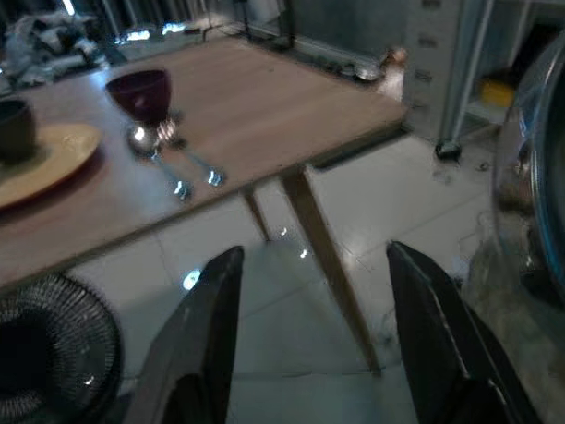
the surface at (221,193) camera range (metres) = 0.381
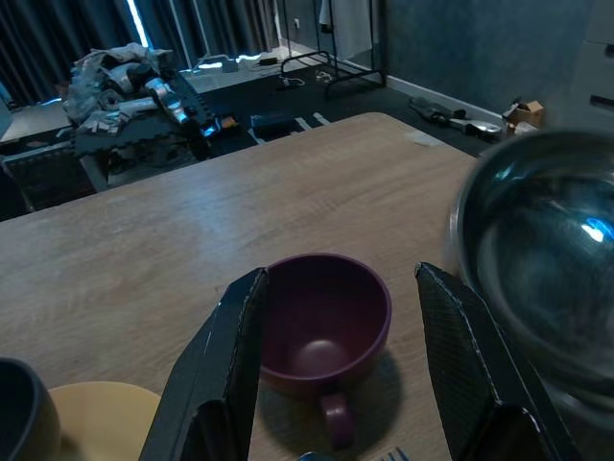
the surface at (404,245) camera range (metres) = 0.366
